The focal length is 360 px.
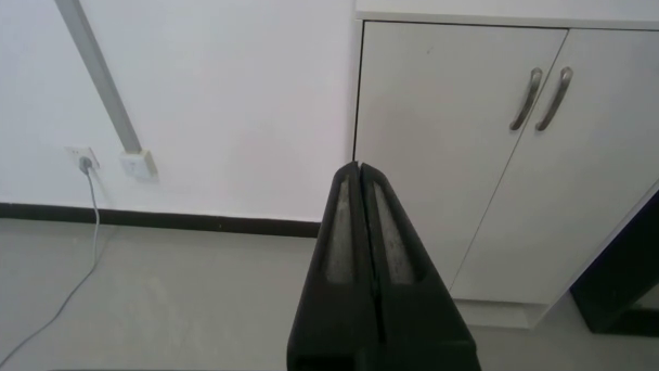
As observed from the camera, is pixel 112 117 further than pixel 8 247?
No

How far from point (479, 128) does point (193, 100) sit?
23.65 inches

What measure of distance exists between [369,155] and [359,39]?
0.17 m

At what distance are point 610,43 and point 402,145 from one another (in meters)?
0.27

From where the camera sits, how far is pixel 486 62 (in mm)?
430

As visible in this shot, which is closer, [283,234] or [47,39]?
[47,39]

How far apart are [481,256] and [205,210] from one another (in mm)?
744

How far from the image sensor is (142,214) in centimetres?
105.5

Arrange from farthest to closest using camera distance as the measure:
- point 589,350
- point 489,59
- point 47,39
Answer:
point 589,350 → point 47,39 → point 489,59

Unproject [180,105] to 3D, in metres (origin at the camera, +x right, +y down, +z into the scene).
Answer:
(-0.336, -0.180, 0.806)

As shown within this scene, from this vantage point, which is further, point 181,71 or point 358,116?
point 181,71

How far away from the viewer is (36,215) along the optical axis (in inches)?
42.95

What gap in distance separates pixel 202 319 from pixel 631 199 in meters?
0.93

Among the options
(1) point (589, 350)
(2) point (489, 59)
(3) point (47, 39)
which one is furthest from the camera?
(1) point (589, 350)

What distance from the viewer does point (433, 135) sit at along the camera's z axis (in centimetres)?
50.4

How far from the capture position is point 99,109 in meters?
0.82

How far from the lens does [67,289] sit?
0.95m

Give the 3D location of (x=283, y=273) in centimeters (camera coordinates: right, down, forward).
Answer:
(-12.8, 24.5, 98.9)

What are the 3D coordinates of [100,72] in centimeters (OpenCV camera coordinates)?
(-47.8, -23.6, 74.5)

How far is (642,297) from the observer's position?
81.2 cm

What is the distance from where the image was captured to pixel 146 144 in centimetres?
88.6

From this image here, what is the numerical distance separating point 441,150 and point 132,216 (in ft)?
3.07

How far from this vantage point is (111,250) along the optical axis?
3.398ft
